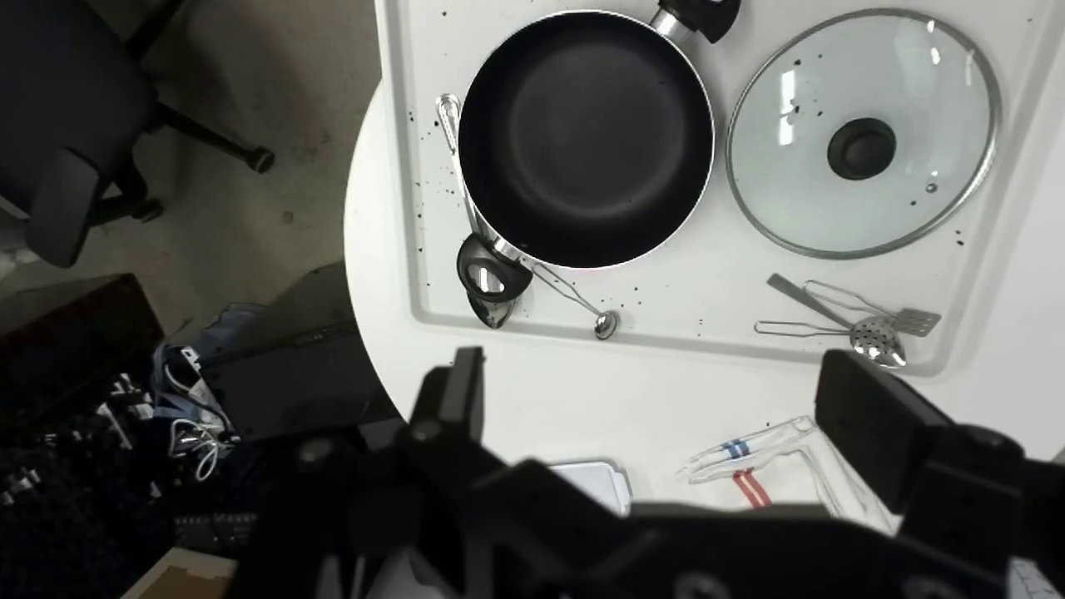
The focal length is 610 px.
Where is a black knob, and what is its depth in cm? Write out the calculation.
Location: (863, 140)
Edge pixels: (861, 118), (861, 179)
Size in the image = 179 - 118 = 61 px
Physical size ≈ 5.7 cm
Depth = focal length × physical size / size in the image = 610 × 5.7 / 61 = 57.0 cm
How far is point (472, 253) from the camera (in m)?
0.666
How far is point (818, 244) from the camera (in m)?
0.678
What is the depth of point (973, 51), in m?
0.566
